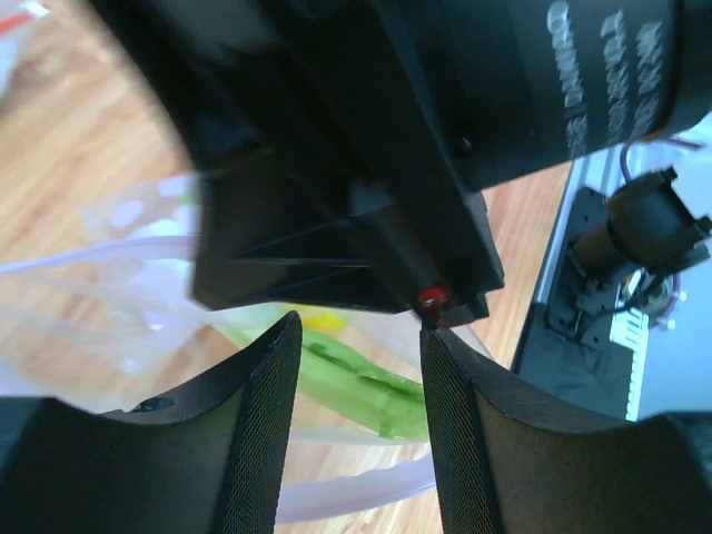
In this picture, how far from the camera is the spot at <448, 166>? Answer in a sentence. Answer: The depth of the spot at <448, 166> is 6.1 cm.
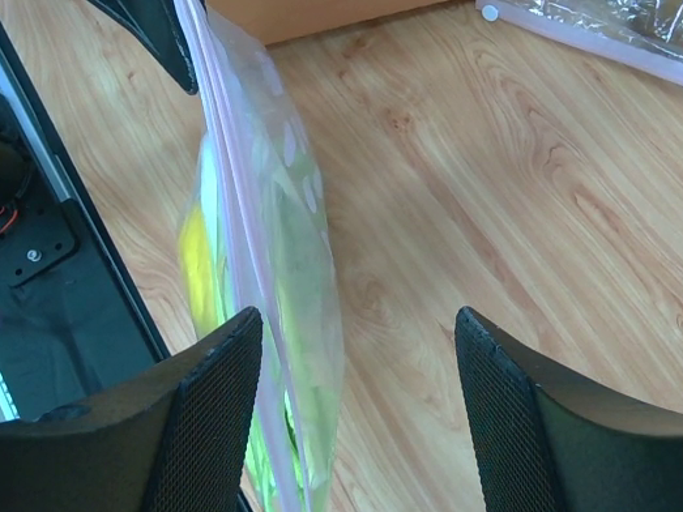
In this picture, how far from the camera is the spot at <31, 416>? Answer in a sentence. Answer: The depth of the spot at <31, 416> is 42.0 cm.
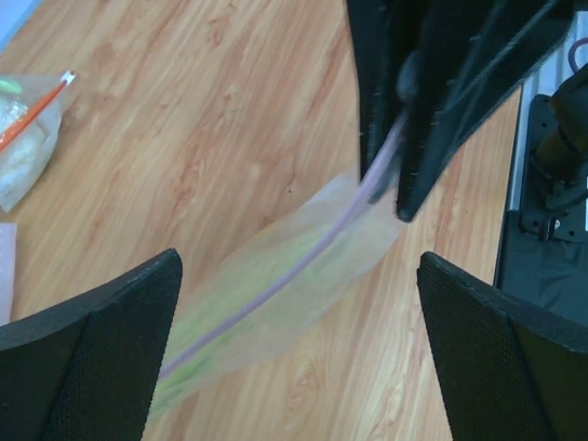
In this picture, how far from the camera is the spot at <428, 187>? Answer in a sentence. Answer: The depth of the spot at <428, 187> is 12.5 cm.
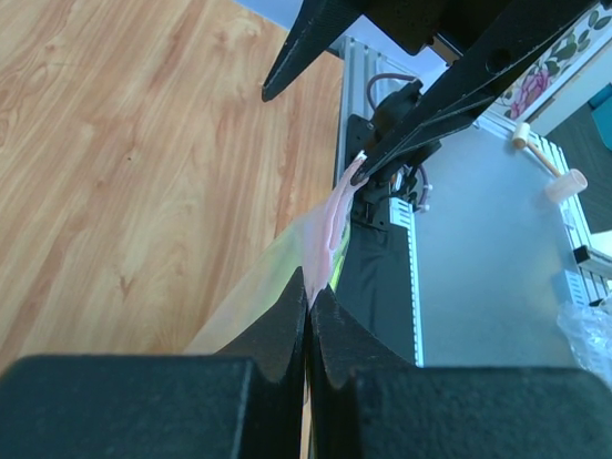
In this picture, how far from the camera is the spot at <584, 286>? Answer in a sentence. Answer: The depth of the spot at <584, 286> is 75.3 cm.
